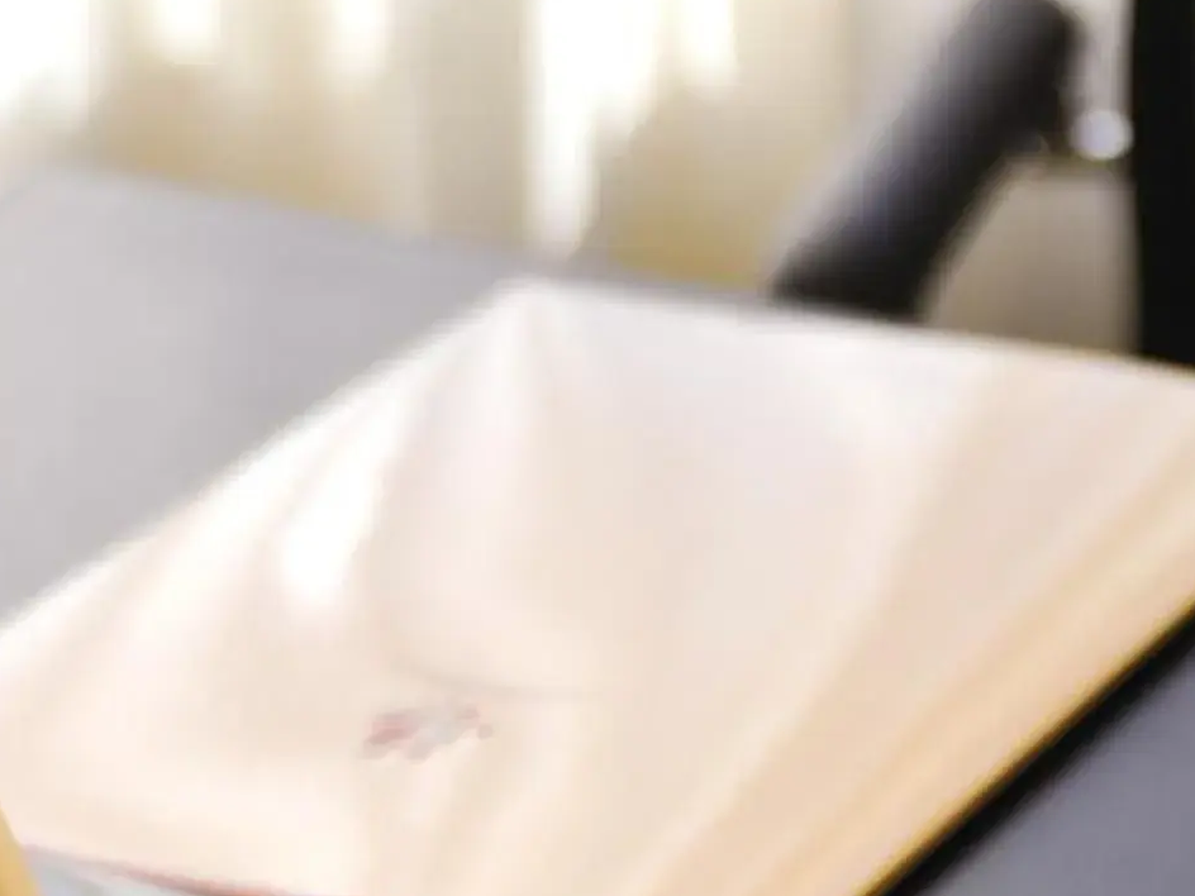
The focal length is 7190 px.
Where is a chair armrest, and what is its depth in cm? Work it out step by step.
Location: (933, 161)
Edge pixels: (815, 301), (1062, 5)
Size in pixels = √((1062 - 815)² + (301 - 5)²) = 386 px
Real size ≈ 12.5 cm
Depth = focal length × real size / size in pixels = 7190 × 12.5 / 386 = 232.8 cm
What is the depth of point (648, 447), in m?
1.969
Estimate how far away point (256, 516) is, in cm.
191.9
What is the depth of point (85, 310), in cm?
210.3
